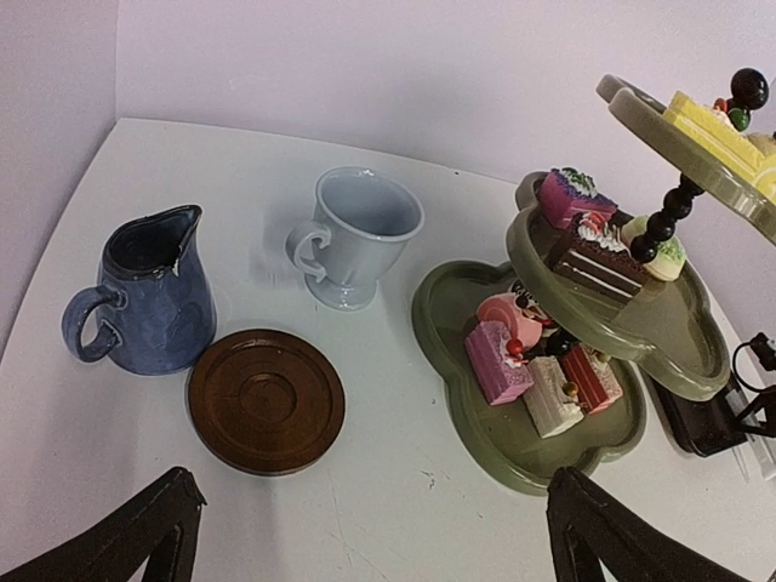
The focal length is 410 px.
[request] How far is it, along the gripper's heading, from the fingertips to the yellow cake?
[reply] Around 134 mm to go.
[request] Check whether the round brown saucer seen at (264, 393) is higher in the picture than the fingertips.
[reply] Yes.
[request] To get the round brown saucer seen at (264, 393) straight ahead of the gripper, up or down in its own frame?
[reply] It's down in the gripper's frame.
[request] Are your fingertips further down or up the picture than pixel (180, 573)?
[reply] In the picture, the fingertips appear further up.
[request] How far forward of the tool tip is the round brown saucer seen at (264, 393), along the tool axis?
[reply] Looks like 153 mm.
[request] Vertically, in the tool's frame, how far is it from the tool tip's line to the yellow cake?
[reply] Shift 96 mm up to line up.
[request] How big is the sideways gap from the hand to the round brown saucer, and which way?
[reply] Probably 78 mm left.
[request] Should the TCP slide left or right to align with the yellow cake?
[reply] Should be right.
